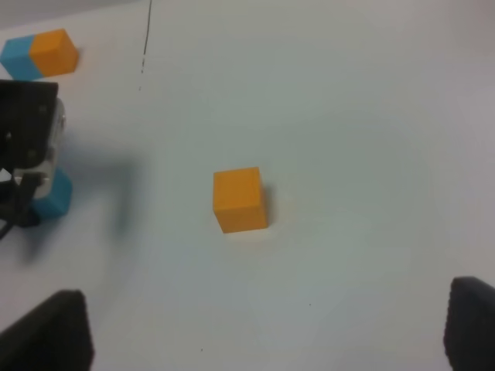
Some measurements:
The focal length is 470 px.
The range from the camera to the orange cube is 33 cm.
